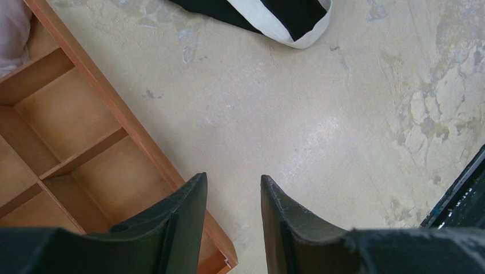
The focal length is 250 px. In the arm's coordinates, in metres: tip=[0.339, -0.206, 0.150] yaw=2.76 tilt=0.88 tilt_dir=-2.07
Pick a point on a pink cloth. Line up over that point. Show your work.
Pink cloth: pixel (15, 13)
Spot straight below the gripper: (221, 162)
Gap right in the picture ≈ -0.190 m
Gap up in the picture ≈ 0.137 m
Picture right, in the arm's axes = (cos(yaw), sin(yaw)) = (cos(2.76), sin(2.76)) = (-0.928, 0.372)
Picture up, in the arm's axes = (-sin(yaw), cos(yaw)) = (-0.372, -0.928)
Move = gap right × picture right + gap up × picture up = -0.190 × (-0.928, 0.372) + 0.137 × (-0.372, -0.928) = (0.125, -0.198) m
Goal = tip + move = (0.339, -0.206) + (0.125, -0.198) = (0.464, -0.404) m
Distance to move = √(0.125² + (-0.198)²) = 0.234 m
Lined up already (within 0.02 m)? 0.234 ≥ 0.02, so no
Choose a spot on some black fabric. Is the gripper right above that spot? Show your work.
Black fabric: pixel (298, 13)
Spot straight below the gripper: (221, 162)
Gap right in the picture ≈ 0.089 m
Gap up in the picture ≈ 0.177 m
Picture right, in the arm's axes = (cos(yaw), sin(yaw)) = (cos(2.76), sin(2.76)) = (-0.928, 0.372)
Picture up, in the arm's axes = (-sin(yaw), cos(yaw)) = (-0.372, -0.928)
Move = gap right × picture right + gap up × picture up = 0.089 × (-0.928, 0.372) + 0.177 × (-0.372, -0.928) = (-0.148, -0.131) m
Goal = tip + move = (0.339, -0.206) + (-0.148, -0.131) = (0.191, -0.337) m
Distance to move = √((-0.148)² + (-0.131)²) = 0.198 m
Lined up (within 0.02 m)? 0.198 ≥ 0.02, so no
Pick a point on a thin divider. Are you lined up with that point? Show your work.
Thin divider: pixel (116, 134)
Spot straight below the gripper: (221, 162)
Gap right in the picture ≈ -0.101 m
Gap up in the picture ≈ 0.029 m
Picture right, in the arm's axes = (cos(yaw), sin(yaw)) = (cos(2.76), sin(2.76)) = (-0.928, 0.372)
Picture up, in the arm's axes = (-sin(yaw), cos(yaw)) = (-0.372, -0.928)
Move = gap right × picture right + gap up × picture up = -0.101 × (-0.928, 0.372) + 0.029 × (-0.372, -0.928) = (0.083, -0.064) m
Goal = tip + move = (0.339, -0.206) + (0.083, -0.064) = (0.422, -0.270) m
Distance to move = √(0.083² + (-0.064)²) = 0.105 m
Lined up (within 0.02 m)? 0.105 ≥ 0.02, so no
